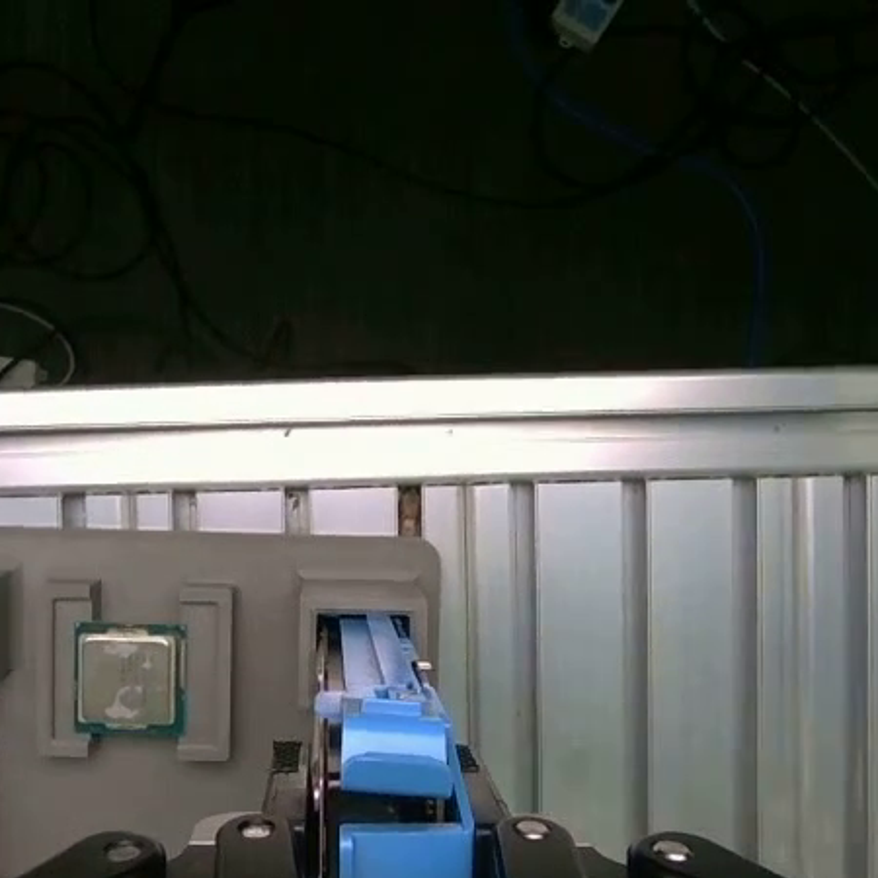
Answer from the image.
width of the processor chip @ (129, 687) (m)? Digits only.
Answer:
0.035
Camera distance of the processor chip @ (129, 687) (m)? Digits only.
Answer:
0.257
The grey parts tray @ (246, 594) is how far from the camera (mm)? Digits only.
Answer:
267
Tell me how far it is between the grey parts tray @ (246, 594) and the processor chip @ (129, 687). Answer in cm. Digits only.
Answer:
4.9
